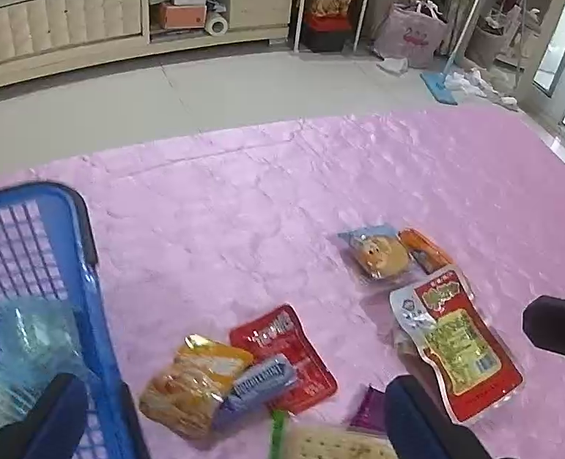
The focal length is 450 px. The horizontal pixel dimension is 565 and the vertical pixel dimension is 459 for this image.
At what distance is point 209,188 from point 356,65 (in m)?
1.498

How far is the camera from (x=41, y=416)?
82 mm

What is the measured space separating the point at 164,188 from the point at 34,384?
269 mm

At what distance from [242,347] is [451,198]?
0.341 meters

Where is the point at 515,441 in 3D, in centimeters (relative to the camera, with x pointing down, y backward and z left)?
(18.4, -33.2, -21.5)

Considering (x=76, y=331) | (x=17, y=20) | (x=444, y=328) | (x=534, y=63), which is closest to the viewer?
(x=76, y=331)

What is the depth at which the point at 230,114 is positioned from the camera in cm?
140.7

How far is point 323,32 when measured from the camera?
173.6 centimetres

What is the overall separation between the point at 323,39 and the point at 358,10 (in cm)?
21.4

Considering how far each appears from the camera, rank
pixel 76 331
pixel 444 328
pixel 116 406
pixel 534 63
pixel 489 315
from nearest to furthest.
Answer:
pixel 116 406
pixel 76 331
pixel 444 328
pixel 489 315
pixel 534 63

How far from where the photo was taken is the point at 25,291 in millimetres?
335

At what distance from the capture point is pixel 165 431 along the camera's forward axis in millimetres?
306

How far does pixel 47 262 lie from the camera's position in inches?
13.02

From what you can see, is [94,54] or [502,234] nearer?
[502,234]

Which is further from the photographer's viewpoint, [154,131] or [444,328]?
[154,131]

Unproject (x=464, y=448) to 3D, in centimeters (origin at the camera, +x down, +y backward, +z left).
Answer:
(4.4, -8.0, -3.9)

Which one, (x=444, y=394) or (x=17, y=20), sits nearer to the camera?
(x=444, y=394)

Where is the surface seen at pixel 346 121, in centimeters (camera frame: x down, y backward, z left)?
(-15.6, -63.2, -9.4)

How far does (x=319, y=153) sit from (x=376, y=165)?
76 millimetres

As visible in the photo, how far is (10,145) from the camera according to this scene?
1179mm

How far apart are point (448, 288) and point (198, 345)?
23.7 cm

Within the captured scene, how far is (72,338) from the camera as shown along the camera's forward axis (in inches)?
12.11

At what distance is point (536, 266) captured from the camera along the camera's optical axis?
48.7cm
